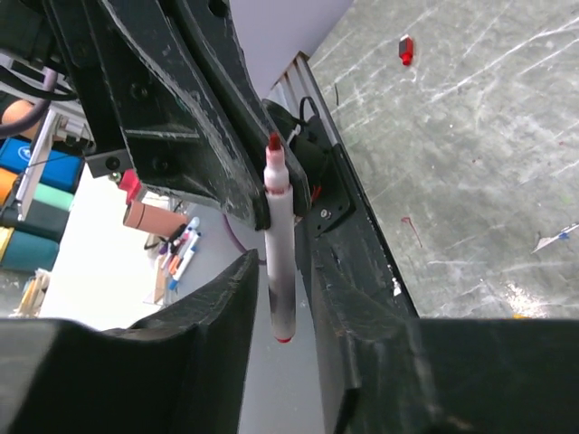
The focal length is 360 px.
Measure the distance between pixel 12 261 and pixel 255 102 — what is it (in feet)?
8.630

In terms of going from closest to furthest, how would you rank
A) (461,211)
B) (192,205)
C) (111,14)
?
(111,14) < (461,211) < (192,205)

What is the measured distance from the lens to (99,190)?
2625mm

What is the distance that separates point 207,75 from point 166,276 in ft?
2.608

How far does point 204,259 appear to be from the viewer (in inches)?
28.27

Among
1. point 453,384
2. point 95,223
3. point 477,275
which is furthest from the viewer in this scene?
point 95,223

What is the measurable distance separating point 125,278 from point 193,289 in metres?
1.917

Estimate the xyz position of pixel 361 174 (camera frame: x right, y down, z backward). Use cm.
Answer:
(8.0, -4.9, -43.7)

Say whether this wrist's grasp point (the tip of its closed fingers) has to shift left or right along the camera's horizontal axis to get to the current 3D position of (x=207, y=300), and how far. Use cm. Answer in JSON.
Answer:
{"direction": "left", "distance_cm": 1.7}

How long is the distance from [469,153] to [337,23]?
0.396m

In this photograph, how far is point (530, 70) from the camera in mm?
306

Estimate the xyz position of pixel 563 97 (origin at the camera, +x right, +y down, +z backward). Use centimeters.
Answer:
(21.1, -9.3, -27.8)

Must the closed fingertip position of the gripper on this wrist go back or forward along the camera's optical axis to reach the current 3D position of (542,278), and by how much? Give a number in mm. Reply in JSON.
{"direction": "forward", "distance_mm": 101}

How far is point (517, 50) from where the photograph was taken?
1.055ft

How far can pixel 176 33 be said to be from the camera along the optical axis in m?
0.117

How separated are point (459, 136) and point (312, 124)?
0.818 feet

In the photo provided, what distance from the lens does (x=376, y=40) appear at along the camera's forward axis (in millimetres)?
499

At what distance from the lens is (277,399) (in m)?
0.422

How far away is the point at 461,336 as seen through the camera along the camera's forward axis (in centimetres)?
3.3

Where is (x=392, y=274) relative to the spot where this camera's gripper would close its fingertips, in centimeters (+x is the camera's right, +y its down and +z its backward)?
(10.0, 4.0, -20.3)

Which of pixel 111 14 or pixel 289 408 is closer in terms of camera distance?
pixel 111 14

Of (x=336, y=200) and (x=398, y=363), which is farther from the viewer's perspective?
(x=336, y=200)

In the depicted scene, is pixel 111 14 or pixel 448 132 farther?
pixel 448 132

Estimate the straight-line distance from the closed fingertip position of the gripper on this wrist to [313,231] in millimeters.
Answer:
318

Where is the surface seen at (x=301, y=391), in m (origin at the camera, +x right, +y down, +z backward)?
(0.006, 0.197, -0.394)

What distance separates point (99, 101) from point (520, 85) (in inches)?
12.97

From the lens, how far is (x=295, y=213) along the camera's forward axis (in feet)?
0.347
